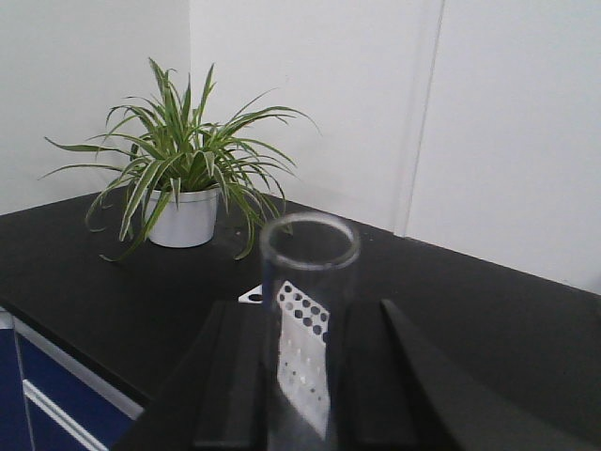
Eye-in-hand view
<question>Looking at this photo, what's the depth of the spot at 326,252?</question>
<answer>approx. 9.8cm</answer>
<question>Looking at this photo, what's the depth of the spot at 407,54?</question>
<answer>approx. 102.0cm</answer>
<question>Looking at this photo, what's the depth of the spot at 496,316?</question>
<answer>approx. 82.2cm</answer>
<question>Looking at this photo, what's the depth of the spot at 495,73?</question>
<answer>approx. 93.3cm</answer>
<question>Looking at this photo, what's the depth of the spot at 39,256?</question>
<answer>approx. 88.9cm</answer>
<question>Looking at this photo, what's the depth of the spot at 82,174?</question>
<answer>approx. 118.5cm</answer>
